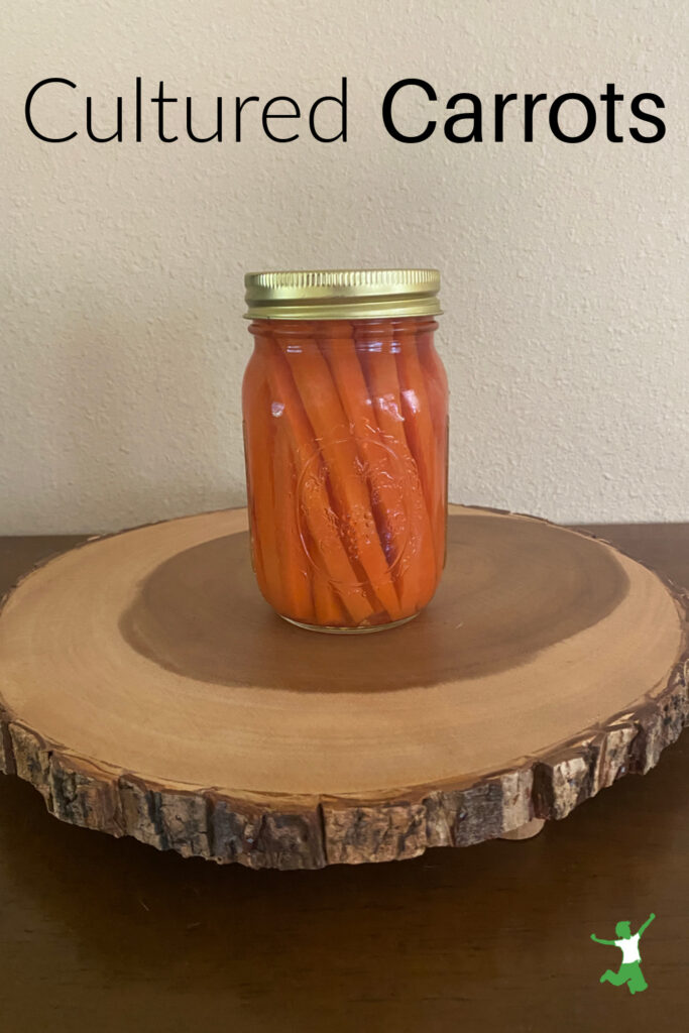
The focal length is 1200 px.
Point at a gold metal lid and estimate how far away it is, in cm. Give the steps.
Location: (341, 294)
Opposite edges: (246, 296), (438, 290)
Span in pixels = √((438 − 246)² + (296 − 290)²) = 192 px
True span ≈ 6.8 cm
Distance from the camera = focal length × true span ÷ span in pixels = 1200 × 6.8 ÷ 192 = 42.5 cm
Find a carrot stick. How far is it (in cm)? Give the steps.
Location: (342, 466)
Opposite edges: (291, 338), (393, 618)
Span in pixels = √((393 − 291)² + (618 − 338)²) = 298 px
True span ≈ 11.1 cm
Distance from the camera = focal length × true span ÷ span in pixels = 1200 × 11.1 ÷ 298 = 44.7 cm
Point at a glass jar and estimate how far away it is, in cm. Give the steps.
Location: (345, 446)
Opposite edges: (342, 269), (348, 629)
Span in pixels = √((348 − 342)² + (629 − 269)²) = 360 px
True span ≈ 13.4 cm
Distance from the camera = focal length × true span ÷ span in pixels = 1200 × 13.4 ÷ 360 = 44.7 cm
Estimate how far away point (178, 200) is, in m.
0.634
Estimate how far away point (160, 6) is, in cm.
60.8
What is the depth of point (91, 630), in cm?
47.5
